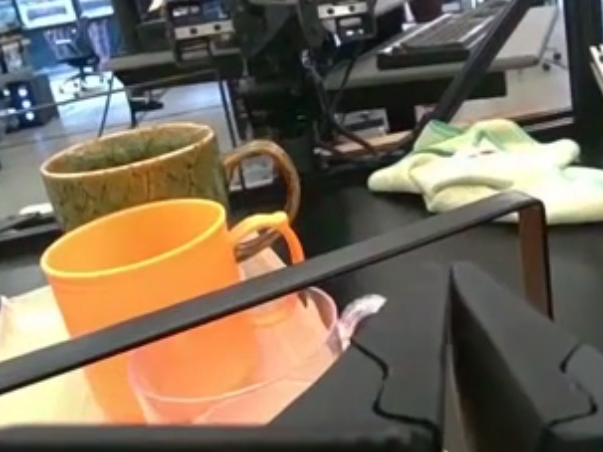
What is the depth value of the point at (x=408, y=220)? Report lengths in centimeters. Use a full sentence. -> The depth of the point at (x=408, y=220) is 61.4 cm.
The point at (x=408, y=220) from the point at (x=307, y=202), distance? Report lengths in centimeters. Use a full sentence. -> The direct distance between the point at (x=408, y=220) and the point at (x=307, y=202) works out to 14.1 cm.
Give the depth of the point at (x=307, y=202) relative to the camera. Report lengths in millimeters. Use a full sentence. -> Looking through the camera, the point at (x=307, y=202) is about 715 mm away.
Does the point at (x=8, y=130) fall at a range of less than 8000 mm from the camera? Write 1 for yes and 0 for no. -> 1
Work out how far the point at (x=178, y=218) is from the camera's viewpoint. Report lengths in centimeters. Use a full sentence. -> The z-distance from the camera to the point at (x=178, y=218) is 36.2 cm.
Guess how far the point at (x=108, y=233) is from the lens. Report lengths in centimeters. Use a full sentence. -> The point at (x=108, y=233) has a depth from the camera of 35.6 cm.
